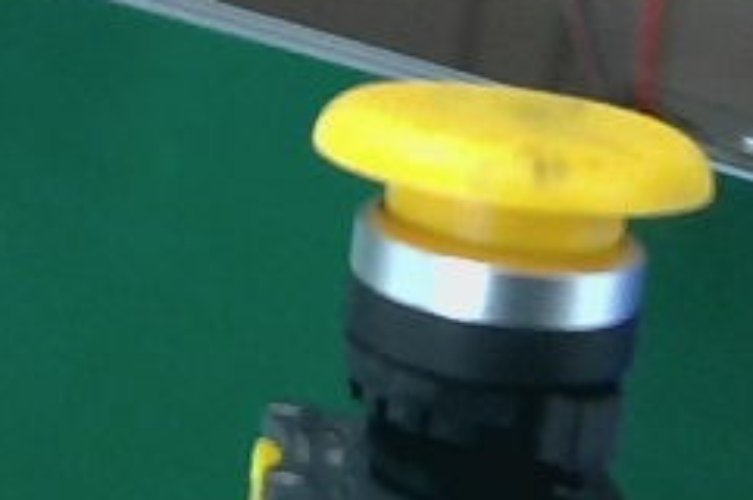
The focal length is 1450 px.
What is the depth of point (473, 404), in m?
0.146
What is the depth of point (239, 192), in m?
0.237
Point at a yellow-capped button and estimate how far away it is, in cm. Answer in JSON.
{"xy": [492, 170], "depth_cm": 14.5}
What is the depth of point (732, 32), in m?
0.308
